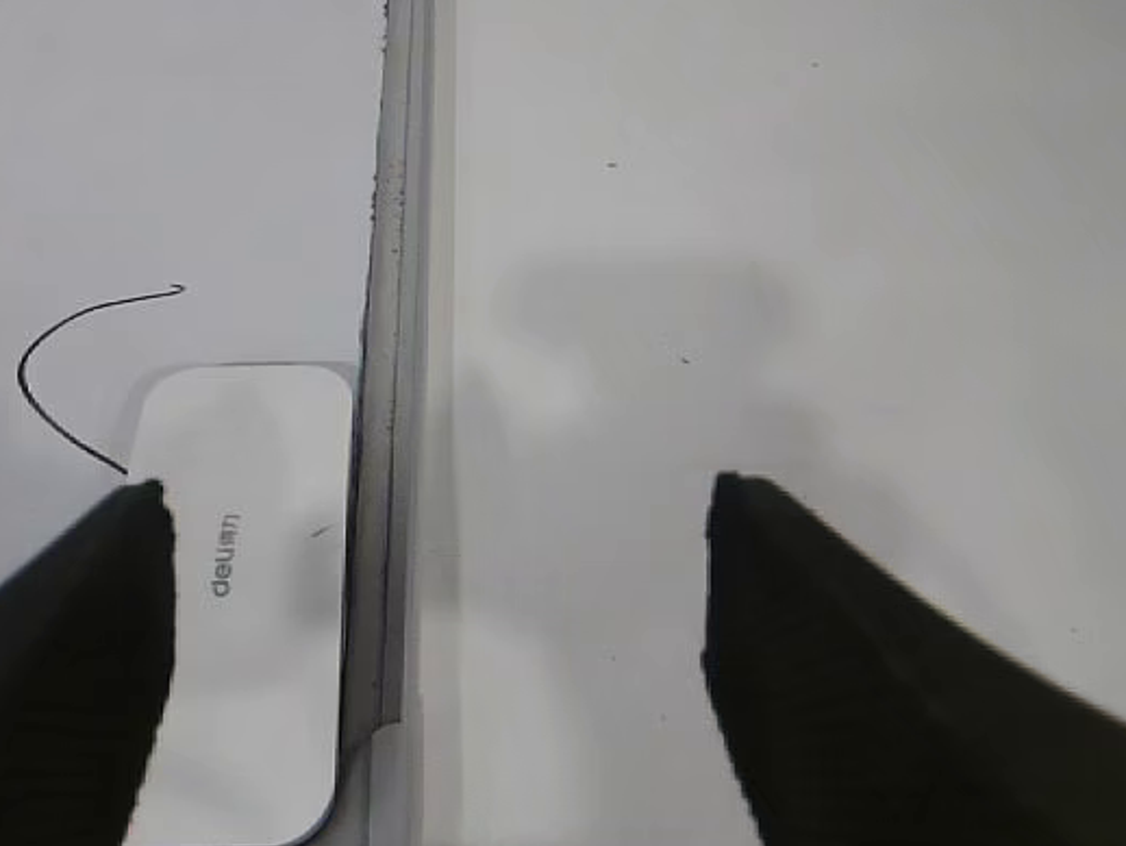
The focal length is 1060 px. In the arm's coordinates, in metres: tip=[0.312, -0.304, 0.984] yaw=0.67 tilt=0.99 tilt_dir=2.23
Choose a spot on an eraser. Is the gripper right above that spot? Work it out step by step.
Eraser: pixel (257, 594)
Spot straight below the gripper: (410, 800)
Offset right in the image ≈ -0.040 m
Offset up in the image ≈ 0.044 m
Image right, in the arm's axes = (cos(yaw), sin(yaw)) = (cos(0.67), sin(0.67)) = (0.784, 0.621)
Image up, in the arm's axes = (-sin(yaw), cos(yaw)) = (-0.621, 0.784)
Move = offset right · image right + offset up · image up = -0.040 · (0.784, 0.621) + 0.044 · (-0.621, 0.784) = (-0.059, 0.010) m
Goal = tip + move = (0.312, -0.304) + (-0.059, 0.010) = (0.253, -0.294) m
Length of the move = √((-0.059)² + 0.010²) = 0.060 m
Lined up (within 0.02 m)? 0.060 ≥ 0.02, so no
